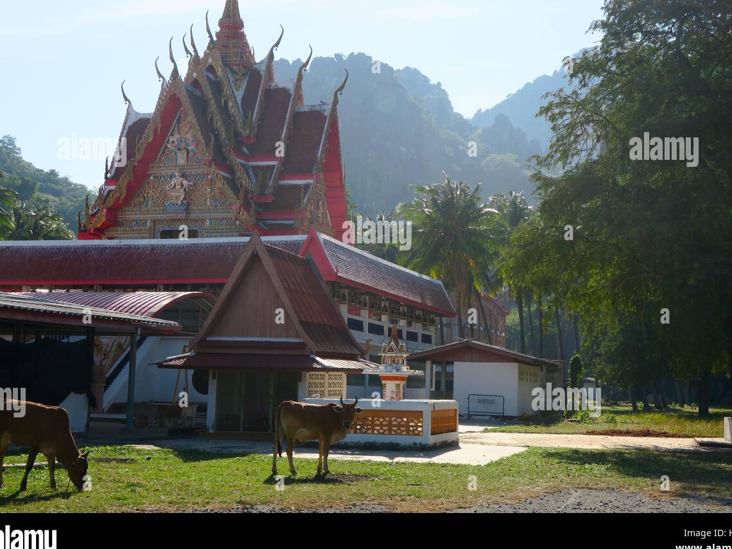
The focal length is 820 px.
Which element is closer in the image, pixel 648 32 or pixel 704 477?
pixel 704 477

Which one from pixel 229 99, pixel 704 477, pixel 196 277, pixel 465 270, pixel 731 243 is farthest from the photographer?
pixel 465 270

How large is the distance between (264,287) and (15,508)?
14.6 m

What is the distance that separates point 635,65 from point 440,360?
19291 millimetres

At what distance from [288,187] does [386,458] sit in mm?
28295

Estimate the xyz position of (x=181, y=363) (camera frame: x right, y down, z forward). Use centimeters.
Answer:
(-518, 248, 2317)

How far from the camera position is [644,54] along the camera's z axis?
25203 mm

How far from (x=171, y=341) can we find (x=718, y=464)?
63.6 feet

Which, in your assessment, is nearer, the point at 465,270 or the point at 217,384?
the point at 217,384

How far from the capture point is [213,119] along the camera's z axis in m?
45.5

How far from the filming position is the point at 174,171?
43880 millimetres

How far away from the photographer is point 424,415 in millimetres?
20783

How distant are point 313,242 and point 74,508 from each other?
2452 centimetres

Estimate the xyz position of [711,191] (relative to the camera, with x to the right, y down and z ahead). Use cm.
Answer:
(954, -229, 2256)

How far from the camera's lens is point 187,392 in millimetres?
29507

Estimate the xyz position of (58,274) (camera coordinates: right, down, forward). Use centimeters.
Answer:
(-1363, 0, 3659)

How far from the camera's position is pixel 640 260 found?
24.2m

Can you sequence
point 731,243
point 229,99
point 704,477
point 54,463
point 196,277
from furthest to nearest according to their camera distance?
point 229,99 → point 196,277 → point 731,243 → point 704,477 → point 54,463

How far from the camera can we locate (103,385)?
27799 millimetres

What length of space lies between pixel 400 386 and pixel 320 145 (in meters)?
25.8

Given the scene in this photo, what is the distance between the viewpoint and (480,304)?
6417cm

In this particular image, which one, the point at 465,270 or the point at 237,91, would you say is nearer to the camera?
the point at 237,91

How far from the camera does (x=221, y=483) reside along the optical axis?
41.6 feet
